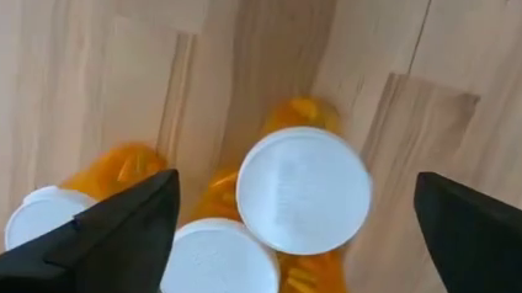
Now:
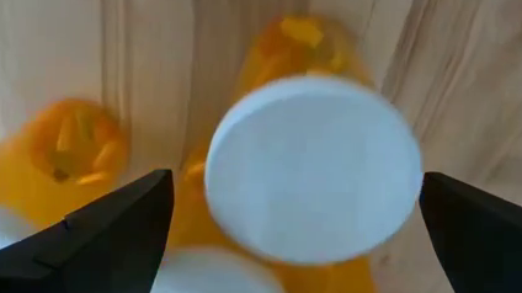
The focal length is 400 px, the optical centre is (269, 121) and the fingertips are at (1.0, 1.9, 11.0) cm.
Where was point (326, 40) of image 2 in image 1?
[322, 114]
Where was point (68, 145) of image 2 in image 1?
[126, 177]
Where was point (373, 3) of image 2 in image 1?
[356, 93]
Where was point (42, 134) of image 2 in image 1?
[108, 166]
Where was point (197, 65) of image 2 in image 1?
[229, 126]
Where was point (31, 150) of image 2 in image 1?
[99, 179]
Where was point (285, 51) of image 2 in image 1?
[292, 118]
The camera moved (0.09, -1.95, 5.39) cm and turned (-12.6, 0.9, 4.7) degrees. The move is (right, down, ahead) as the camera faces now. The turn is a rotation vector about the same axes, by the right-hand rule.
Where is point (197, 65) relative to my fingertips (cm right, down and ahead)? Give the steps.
Same point in image 1: (229, 126)
Lens distortion: small
Without the rotation = (229, 126) rotated by (12.6, -0.9, -4.7) degrees = (219, 41)
Parallax in y = 41 - 65 = -24 px
Pixels from centre = 41 - 121 = -80 px
Depth = (focal length * move down - pixels from centre * move ahead) / parallax = (400 * (-1.95) - (-80) * 5.39) / (-24) = (-780 - (-431.2)) / (-24) = -348.8 / (-24) = 14.5 cm
Right of the camera = (x - centre x) * depth / focal length = (197 - 269) * 14.5 / 400 = -2.6 cm
Down from the camera = (y - centre y) * depth / focal length = (65 - 121) * 14.5 / 400 = -2.0 cm
From the fingertips = (right, down, depth) - fingertips = (-2.6, -2.0, 14.5) - (1.0, 1.9, 11.0) = (-3.6, -3.9, 3.5) cm
Would closing now pinch that exact spot? no
